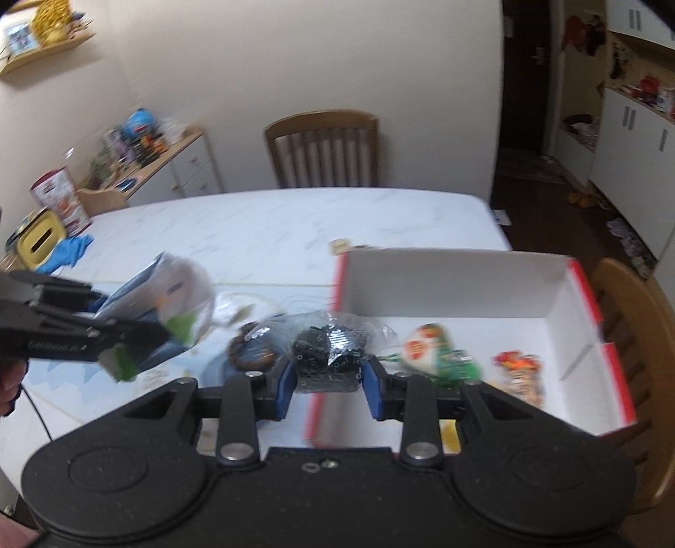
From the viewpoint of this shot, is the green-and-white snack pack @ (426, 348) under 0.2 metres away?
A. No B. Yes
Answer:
A
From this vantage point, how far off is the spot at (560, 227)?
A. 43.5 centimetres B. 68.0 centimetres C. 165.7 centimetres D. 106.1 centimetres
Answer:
C
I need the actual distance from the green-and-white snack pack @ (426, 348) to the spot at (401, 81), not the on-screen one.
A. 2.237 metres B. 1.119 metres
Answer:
B
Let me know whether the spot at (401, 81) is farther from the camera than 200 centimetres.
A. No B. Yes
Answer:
A
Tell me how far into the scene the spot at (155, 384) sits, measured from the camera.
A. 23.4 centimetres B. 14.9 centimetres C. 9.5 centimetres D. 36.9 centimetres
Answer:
D
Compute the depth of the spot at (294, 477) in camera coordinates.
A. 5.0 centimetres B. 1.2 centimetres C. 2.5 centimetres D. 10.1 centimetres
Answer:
A
